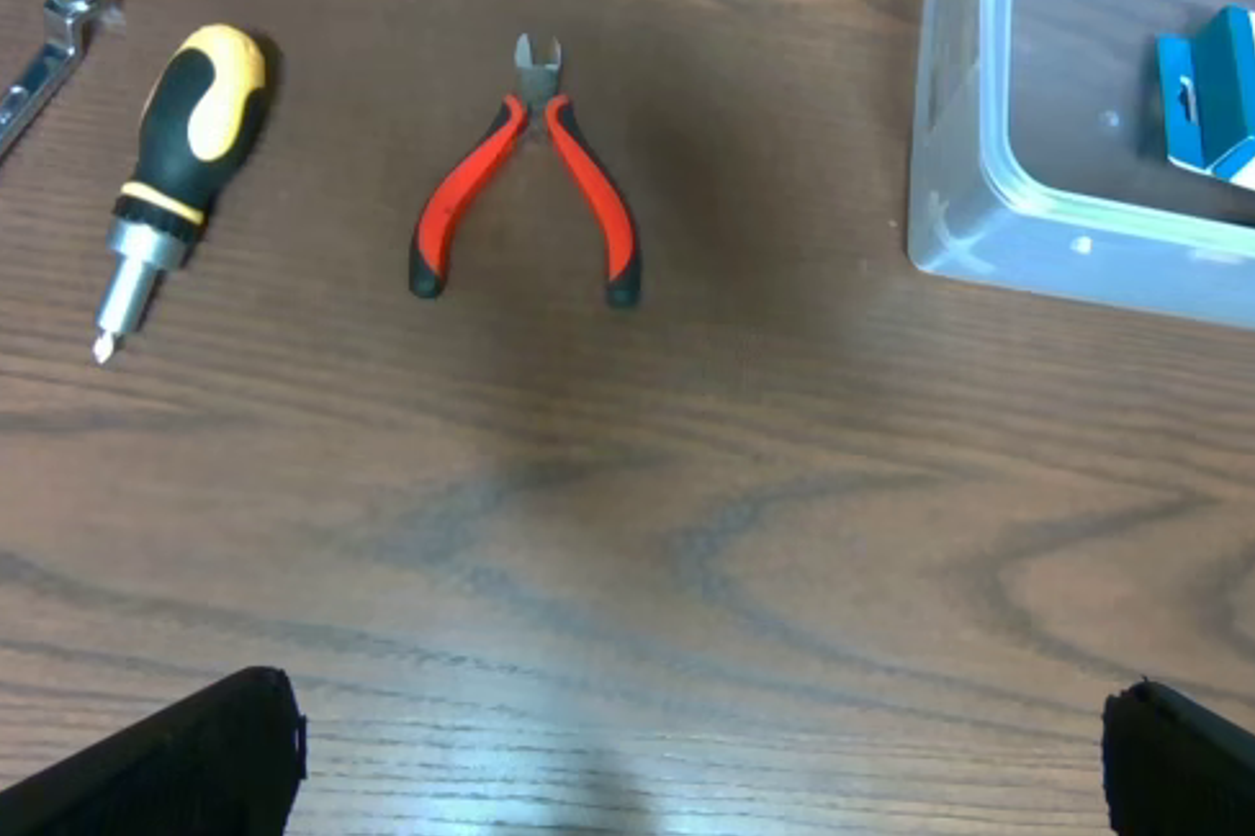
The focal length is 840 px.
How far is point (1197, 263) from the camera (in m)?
0.265
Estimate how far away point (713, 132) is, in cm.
32.4
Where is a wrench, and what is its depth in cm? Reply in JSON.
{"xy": [81, 1], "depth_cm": 29.1}
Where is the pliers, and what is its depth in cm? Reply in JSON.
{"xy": [538, 101], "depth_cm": 31.5}
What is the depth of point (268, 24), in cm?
30.7
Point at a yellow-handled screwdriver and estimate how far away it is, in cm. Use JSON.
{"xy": [207, 104], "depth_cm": 27.3}
